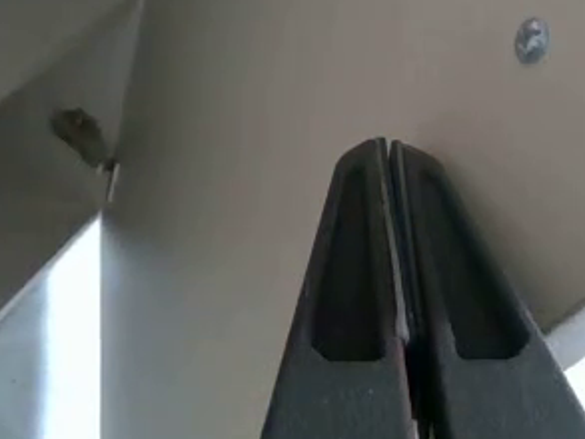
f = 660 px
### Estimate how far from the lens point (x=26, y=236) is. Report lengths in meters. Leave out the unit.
0.555

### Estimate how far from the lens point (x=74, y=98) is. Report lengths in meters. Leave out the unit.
0.500

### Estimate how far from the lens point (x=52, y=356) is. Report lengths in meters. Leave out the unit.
0.662

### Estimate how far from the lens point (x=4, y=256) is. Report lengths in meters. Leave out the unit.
0.539

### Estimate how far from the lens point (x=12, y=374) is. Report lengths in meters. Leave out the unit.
0.639

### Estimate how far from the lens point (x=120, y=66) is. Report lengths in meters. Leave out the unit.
0.464

